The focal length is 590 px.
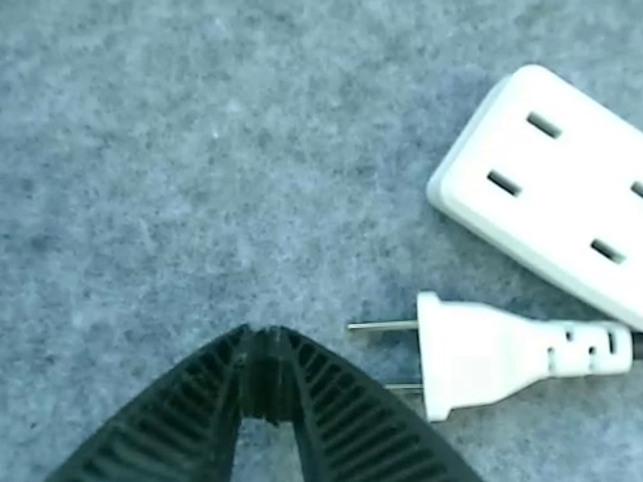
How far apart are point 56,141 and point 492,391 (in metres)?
0.101

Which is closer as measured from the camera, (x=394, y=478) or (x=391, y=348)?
(x=394, y=478)

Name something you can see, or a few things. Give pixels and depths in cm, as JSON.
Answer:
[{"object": "loose plug", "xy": [481, 354], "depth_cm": 10.9}]

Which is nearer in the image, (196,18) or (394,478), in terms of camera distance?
(394,478)

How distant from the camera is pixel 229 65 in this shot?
0.123 meters

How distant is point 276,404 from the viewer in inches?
4.37

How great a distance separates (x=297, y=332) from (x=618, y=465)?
0.232ft

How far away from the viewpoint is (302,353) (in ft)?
0.355

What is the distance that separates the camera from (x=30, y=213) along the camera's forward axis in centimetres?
12.5

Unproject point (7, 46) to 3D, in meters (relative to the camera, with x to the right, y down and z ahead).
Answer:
(-0.067, -0.041, 0.125)

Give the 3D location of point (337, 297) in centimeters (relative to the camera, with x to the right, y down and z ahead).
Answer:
(0.3, 1.2, 12.3)

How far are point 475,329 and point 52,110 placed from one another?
0.097 m

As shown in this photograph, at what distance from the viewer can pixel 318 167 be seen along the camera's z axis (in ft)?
0.401

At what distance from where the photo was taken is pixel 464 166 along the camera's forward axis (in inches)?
4.06

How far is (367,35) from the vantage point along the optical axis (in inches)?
4.78

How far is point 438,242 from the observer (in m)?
0.122

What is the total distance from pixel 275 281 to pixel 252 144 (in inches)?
1.15
